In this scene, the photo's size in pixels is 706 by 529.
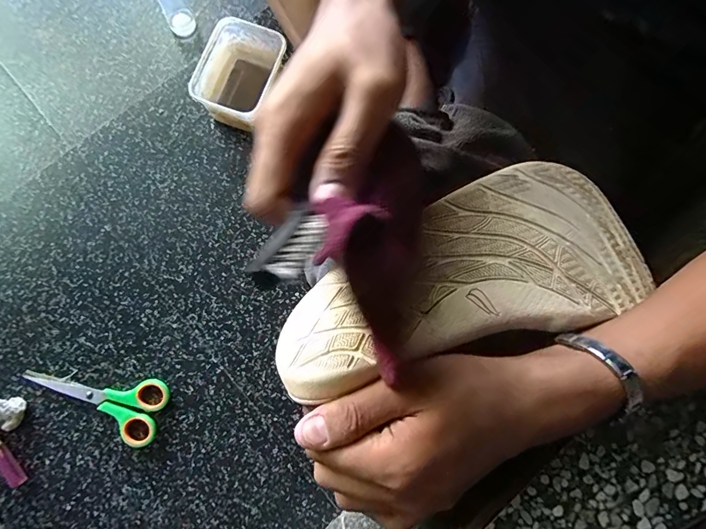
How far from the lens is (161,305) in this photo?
42.1 cm

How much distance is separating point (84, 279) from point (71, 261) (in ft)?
0.084

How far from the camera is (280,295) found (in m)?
0.434

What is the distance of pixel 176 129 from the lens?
459 mm

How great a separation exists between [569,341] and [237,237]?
334 millimetres

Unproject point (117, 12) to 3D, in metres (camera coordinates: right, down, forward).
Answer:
(-0.401, -0.428, 0.648)

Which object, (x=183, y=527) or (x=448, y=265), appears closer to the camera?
(x=448, y=265)

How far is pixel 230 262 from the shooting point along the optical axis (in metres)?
0.435

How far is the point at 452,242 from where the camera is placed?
251mm

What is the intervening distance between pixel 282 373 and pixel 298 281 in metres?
0.214

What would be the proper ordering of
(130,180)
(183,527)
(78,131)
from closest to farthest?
(183,527) < (130,180) < (78,131)

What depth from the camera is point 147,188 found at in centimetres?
44.2

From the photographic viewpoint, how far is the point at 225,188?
0.451 m

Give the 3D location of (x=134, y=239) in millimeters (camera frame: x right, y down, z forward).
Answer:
(-247, -29, 431)

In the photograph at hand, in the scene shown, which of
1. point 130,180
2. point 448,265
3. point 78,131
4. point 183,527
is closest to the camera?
point 448,265

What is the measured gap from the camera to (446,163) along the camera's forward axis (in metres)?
0.288

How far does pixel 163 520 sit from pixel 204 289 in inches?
9.17

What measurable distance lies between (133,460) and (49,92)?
59.6 cm

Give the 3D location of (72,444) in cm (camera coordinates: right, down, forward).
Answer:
(-28.7, 18.4, 38.6)

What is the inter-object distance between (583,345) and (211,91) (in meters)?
0.431

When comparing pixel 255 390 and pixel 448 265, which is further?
pixel 255 390

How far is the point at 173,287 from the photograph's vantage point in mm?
425

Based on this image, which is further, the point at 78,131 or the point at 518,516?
the point at 78,131
